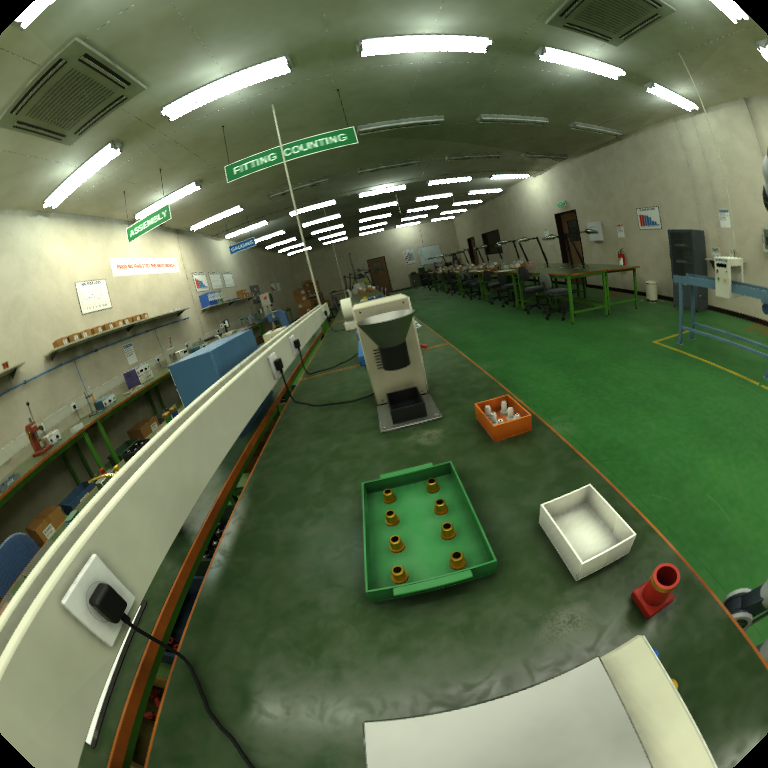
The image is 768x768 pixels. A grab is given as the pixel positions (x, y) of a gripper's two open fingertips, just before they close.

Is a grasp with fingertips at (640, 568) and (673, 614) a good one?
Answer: Yes

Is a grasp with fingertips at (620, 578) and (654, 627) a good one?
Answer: No

